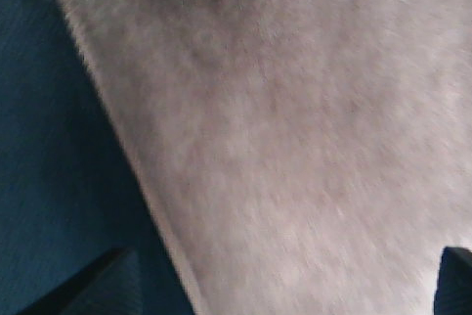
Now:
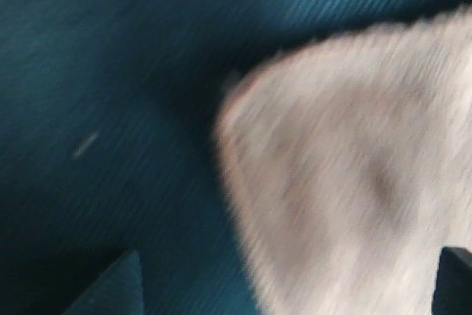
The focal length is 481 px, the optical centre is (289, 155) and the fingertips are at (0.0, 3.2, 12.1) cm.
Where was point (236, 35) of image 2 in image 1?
out of view
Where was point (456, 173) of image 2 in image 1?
[276, 58]
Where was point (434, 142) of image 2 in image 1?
[251, 31]
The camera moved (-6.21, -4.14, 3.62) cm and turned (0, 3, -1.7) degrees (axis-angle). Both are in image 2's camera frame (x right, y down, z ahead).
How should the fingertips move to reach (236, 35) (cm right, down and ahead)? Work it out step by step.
Match in image 1: out of view, so can't triangulate
Depth by eye ≈ 11.4 cm
Right of the camera = (x - centre x) * depth / focal length = (236 - 289) * 11.4 / 481 = -1.3 cm
Down from the camera = (y - centre y) * depth / focal length = (35 - 155) * 11.4 / 481 = -2.8 cm
From the fingertips = (right, down, depth) - fingertips = (-1.3, -2.8, 11.4) - (0.0, 3.2, 12.1) = (-1.3, -6.0, -0.7) cm
Between the fingers? no
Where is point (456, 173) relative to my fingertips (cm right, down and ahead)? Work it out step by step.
Match in image 1: (276, 58)
Lens distortion: small
With the camera's turn undone = (276, 58) rotated by (0, -3, 1.7) degrees = (254, 57)
Disparity in x = 254 - 456 = -202 px
Pixels from centre = 254 - 289 = -35 px
Depth = (focal length * move right - pixels from centre * move ahead) / disparity = (481 * (-6.21) - (-35) * 3.62) / (-202) = (-2987.01 - (-126.7)) / (-202) = -2860.31 / (-202) = 14.2 cm
Right of the camera = (x - centre x) * depth / focal length = (456 - 289) * 14.2 / 481 = 4.9 cm
Down from the camera = (y - centre y) * depth / focal length = (173 - 155) * 14.2 / 481 = 0.5 cm
From the fingertips = (right, down, depth) - fingertips = (4.9, 0.5, 14.2) - (0.0, 3.2, 12.1) = (4.9, -2.7, 2.1) cm
Between the fingers? no
